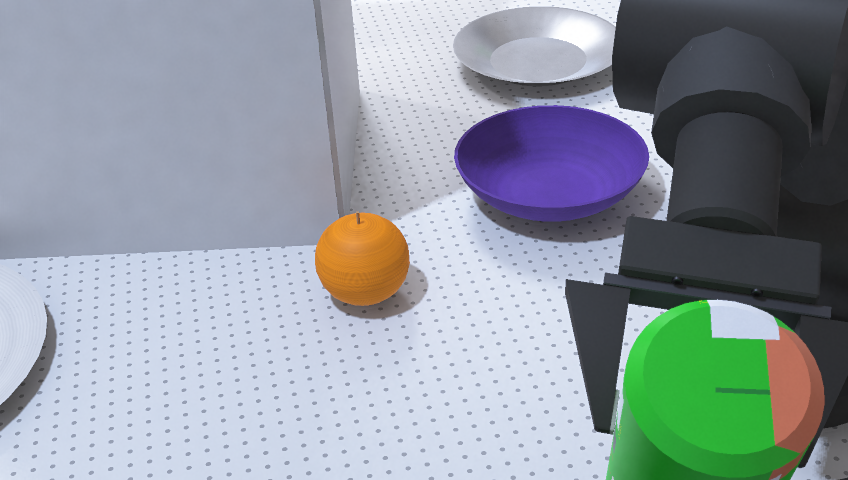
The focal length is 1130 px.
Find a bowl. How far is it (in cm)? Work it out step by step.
Location: (551, 161)
Endpoints: (455, 163), (647, 163)
Apparent size = 647 - 455 = 192 px
Real size ~ 16.2 cm
Depth = focal length * real size / apparent size = 1130 * 16.2 / 192 = 95.3 cm
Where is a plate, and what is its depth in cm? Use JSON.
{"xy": [536, 45], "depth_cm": 120.9}
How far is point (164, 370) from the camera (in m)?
0.825
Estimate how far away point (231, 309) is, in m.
0.878
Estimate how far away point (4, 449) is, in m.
0.768
